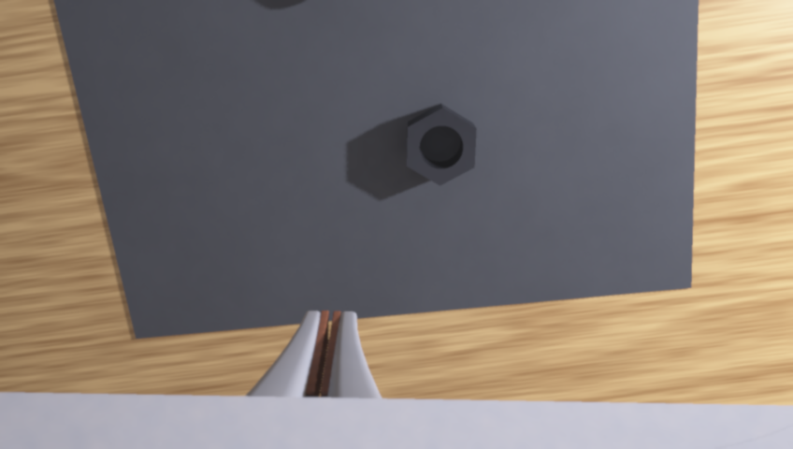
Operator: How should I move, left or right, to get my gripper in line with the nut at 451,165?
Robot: Right, no doubt.
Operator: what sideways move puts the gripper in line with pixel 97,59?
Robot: 15.5 centimetres left, more or less.
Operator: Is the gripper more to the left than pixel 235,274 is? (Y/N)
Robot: N.
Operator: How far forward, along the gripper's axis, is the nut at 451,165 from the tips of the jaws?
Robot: Roughly 25.1 centimetres ahead of the tips.
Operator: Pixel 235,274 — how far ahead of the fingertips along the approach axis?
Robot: Still 26.7 centimetres.
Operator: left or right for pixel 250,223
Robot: It's left for pixel 250,223.
